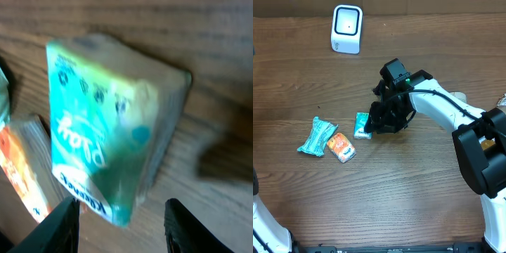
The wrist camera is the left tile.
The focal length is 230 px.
The TCP must translate sideways to align with the teal packet at pixel <102, 120>, by 0.8 centimetres to the left.
